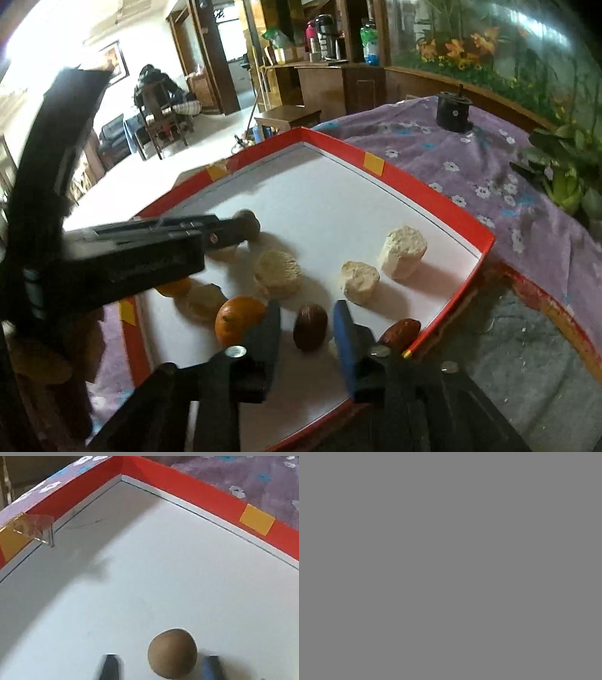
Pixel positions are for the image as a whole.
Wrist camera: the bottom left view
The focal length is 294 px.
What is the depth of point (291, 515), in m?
0.276
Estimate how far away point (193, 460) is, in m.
0.297
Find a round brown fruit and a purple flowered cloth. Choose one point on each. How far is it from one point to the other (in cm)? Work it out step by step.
Round brown fruit: pixel (172, 653), depth ≈ 12.6 cm
Purple flowered cloth: pixel (297, 475), depth ≈ 34.5 cm
Gap across the image ≈ 26.2 cm
Depth gap = 34.5 − 12.6 = 21.9 cm
Total distance = √(gap across the image² + depth gap²) = √(26.2² + 21.9²) = 34.1 cm
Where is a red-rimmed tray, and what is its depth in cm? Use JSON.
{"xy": [191, 484], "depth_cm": 22.1}
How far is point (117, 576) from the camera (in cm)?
17.8
